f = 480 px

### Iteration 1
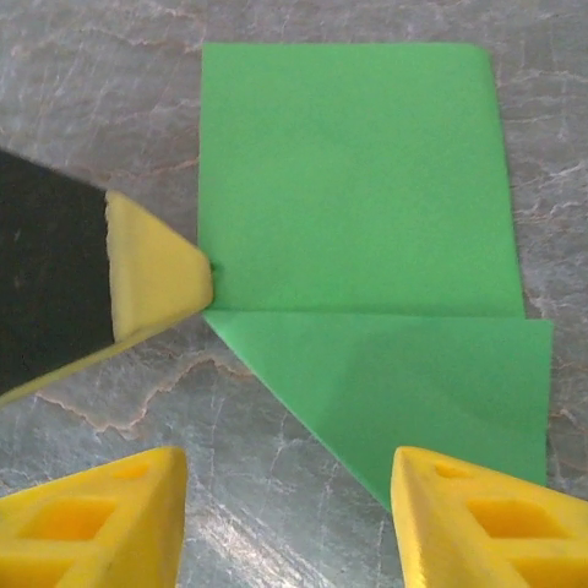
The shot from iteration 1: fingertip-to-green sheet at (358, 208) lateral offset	right 2.3 centimeters

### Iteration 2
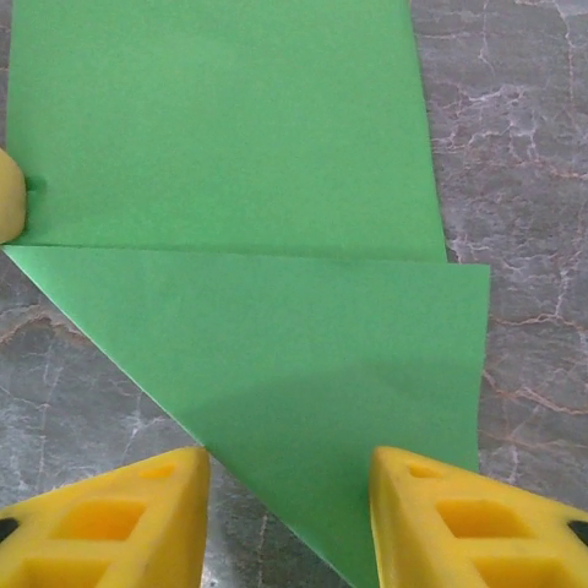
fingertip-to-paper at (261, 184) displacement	left 0.8 centimeters, up 4.2 centimeters and forward 6.0 centimeters
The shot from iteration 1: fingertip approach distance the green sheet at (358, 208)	8.9 centimeters
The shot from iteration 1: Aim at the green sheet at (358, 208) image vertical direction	up
